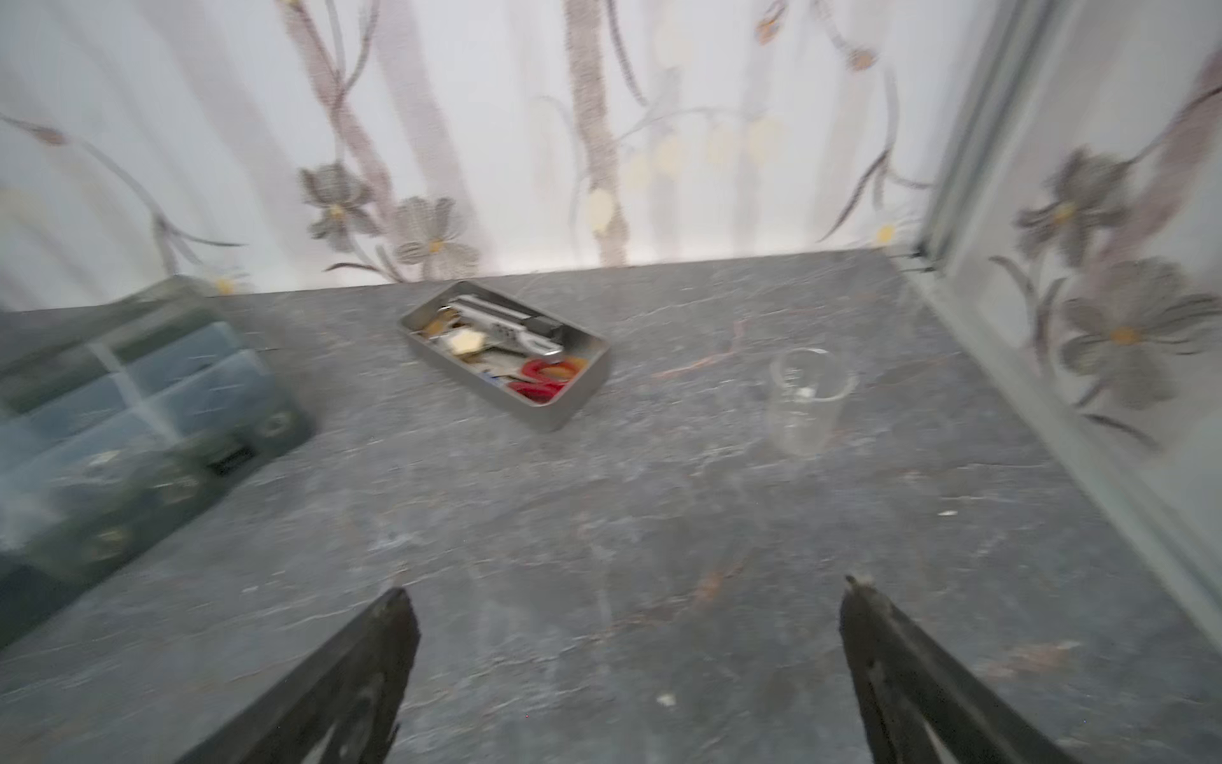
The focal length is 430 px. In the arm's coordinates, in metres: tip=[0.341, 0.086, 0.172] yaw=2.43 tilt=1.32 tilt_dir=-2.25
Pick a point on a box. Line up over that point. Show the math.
Box: at (132, 431)
Where the gripper would land: (661, 762)
Gap right in the image: about -0.365 m
Gap up in the image: about 0.170 m
Image right, in the arm's axes = (cos(yaw), sin(yaw)) = (cos(2.43), sin(2.43)) = (-0.757, 0.653)
Image up, in the arm's axes = (-sin(yaw), cos(yaw)) = (-0.653, -0.757)
Move = gap right * image right + gap up * image up = -0.365 * (-0.757, 0.653) + 0.170 * (-0.653, -0.757) = (0.165, -0.367) m
Goal = tip + move = (0.341, 0.086) + (0.165, -0.367) = (0.506, -0.281) m
Length of the move = sqrt(0.165^2 + (-0.367)^2) = 0.402 m
Lined up to begin with (within 0.02 m)? 0.402 >= 0.02, so no
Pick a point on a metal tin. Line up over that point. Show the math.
Metal tin: at (507, 354)
Where the gripper would land: (661, 762)
Gap right in the image: about -0.124 m
Gap up in the image: about 0.276 m
Image right, in the arm's axes = (cos(yaw), sin(yaw)) = (cos(2.43), sin(2.43)) = (-0.757, 0.653)
Image up, in the arm's axes = (-sin(yaw), cos(yaw)) = (-0.653, -0.757)
Move = gap right * image right + gap up * image up = -0.124 * (-0.757, 0.653) + 0.276 * (-0.653, -0.757) = (-0.086, -0.290) m
Goal = tip + move = (0.341, 0.086) + (-0.086, -0.290) = (0.255, -0.204) m
Length of the move = sqrt((-0.086)^2 + (-0.290)^2) = 0.302 m
Lined up to begin with (within 0.02 m)? 0.302 >= 0.02, so no
